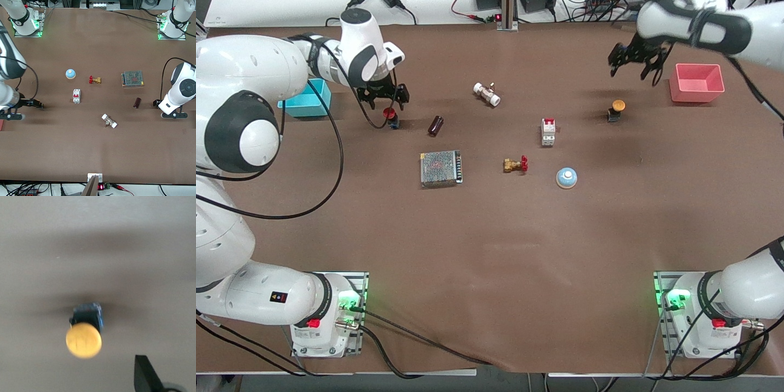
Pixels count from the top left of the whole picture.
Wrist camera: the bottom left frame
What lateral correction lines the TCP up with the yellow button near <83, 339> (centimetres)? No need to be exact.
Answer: right by 1
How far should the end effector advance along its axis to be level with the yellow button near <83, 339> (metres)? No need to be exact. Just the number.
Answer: 0.09
